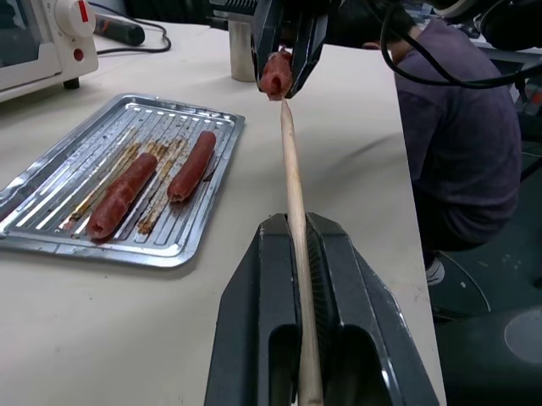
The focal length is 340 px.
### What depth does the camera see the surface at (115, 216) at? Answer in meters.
0.209m

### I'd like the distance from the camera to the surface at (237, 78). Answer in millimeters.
475mm

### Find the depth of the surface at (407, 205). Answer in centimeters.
26.4cm

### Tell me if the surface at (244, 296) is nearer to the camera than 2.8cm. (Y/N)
N

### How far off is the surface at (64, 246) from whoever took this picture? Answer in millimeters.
197mm

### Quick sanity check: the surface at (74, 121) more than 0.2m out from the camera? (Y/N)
Y

